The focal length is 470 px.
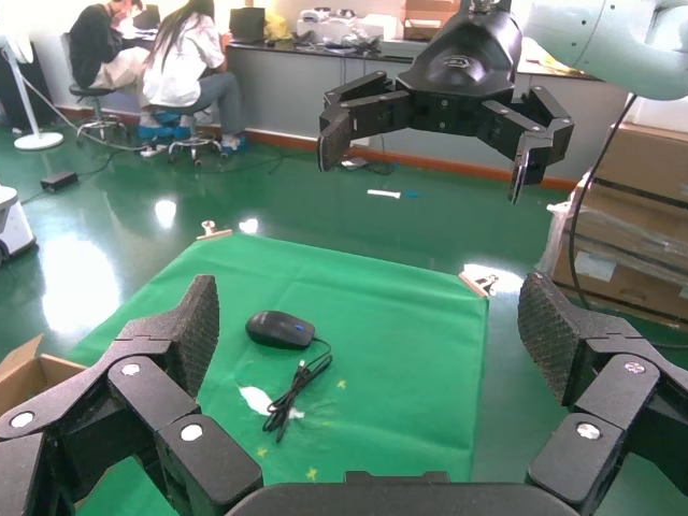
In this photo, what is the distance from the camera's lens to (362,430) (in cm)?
59.0

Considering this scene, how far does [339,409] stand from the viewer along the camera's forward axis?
0.614 metres

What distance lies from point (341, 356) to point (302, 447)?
160 mm

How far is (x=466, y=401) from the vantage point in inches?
25.12

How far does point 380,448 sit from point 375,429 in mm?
28

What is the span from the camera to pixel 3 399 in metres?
0.578

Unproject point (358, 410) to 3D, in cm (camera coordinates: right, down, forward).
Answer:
(1.9, 20.1, 61.4)

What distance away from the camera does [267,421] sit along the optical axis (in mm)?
592

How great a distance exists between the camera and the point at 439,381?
666 millimetres

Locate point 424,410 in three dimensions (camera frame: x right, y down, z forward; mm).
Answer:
(107, 203, 622)

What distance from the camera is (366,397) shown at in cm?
63.3

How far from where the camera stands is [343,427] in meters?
0.592

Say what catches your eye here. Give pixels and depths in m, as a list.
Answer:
- black mouse [278, 329]: 0.692 m
